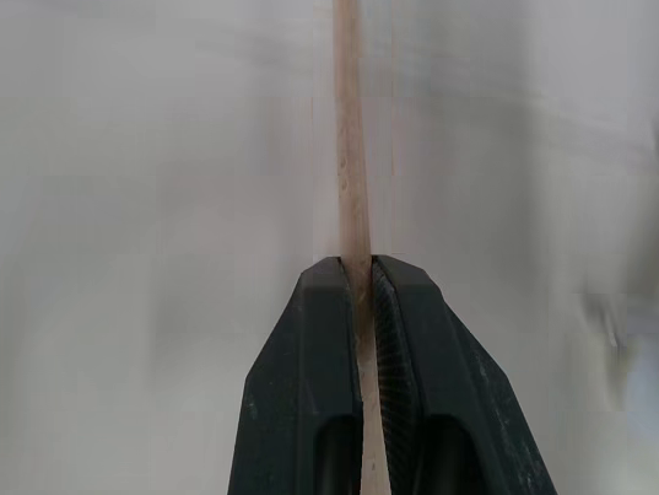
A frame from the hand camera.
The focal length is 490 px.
### How far is the stick seen at (346, 173) located from the surface at (572, 138)?
66 millimetres

### How far is the surface at (26, 425) located from the surface at (624, 246)?
149 millimetres

### How far is the surface at (489, 243) located from the surface at (318, 240)?
44 millimetres

### How far is the surface at (329, 268) located from the surface at (26, 343)?
69 millimetres

